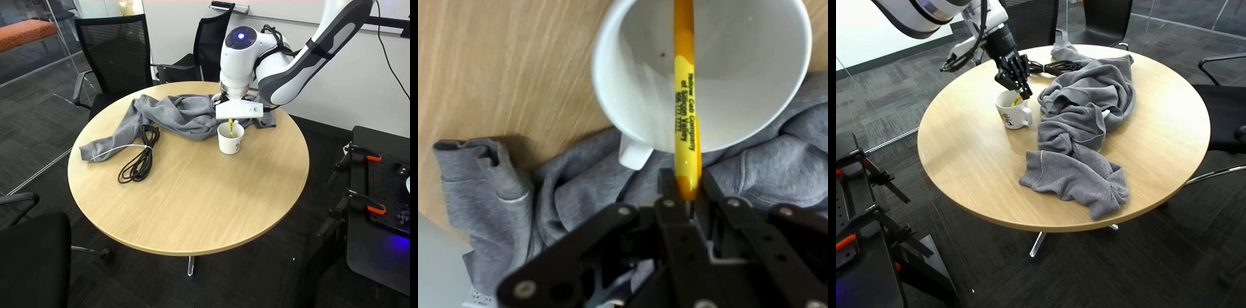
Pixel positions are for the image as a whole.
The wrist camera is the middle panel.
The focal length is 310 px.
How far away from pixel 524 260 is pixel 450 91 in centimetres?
17.3

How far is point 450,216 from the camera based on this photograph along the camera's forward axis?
0.315 m

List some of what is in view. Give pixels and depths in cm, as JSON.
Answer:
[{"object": "yellow-and-orange pen", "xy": [684, 107], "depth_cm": 15.3}]

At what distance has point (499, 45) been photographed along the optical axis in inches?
8.70

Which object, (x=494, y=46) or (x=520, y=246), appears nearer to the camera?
(x=494, y=46)

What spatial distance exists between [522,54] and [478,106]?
65 mm

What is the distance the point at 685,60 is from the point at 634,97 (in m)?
0.034

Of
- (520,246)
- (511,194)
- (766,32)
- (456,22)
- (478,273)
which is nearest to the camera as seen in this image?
(766,32)

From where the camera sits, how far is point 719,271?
0.090 meters

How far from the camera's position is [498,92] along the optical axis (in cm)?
24.7

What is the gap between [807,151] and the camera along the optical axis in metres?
0.227

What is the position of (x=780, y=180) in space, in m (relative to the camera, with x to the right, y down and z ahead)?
(0.112, 0.019, 0.223)

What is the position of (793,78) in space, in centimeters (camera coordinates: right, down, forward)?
(7.9, -3.5, 14.4)

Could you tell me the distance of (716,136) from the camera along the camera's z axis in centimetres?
16.8

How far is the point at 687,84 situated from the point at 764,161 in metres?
0.100

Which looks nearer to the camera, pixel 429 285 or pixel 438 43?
pixel 438 43

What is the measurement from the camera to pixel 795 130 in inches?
8.48

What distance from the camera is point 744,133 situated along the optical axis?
161mm
